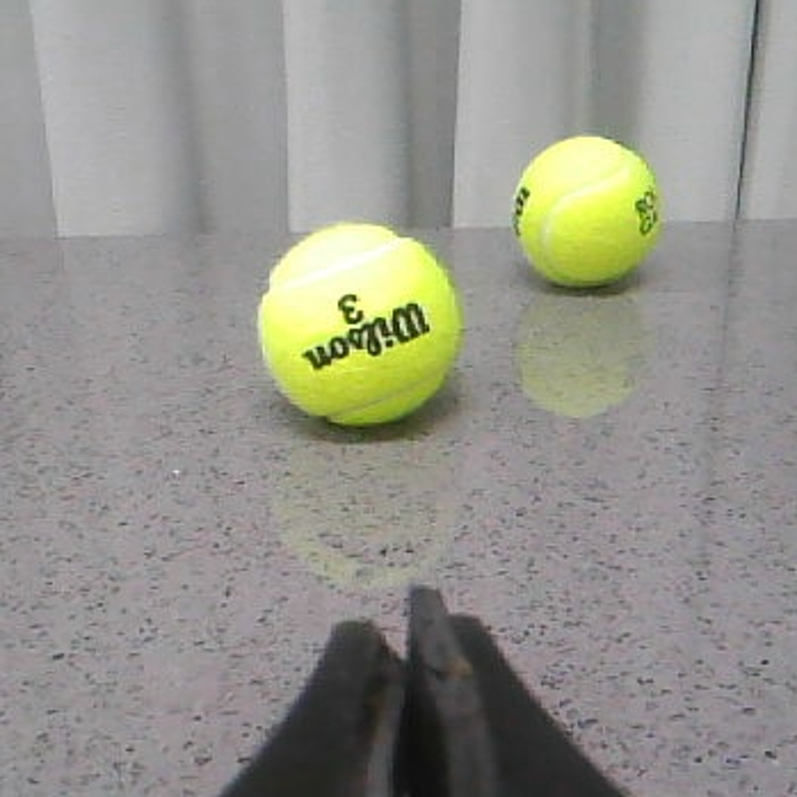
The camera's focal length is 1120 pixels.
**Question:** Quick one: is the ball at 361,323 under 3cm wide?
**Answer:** no

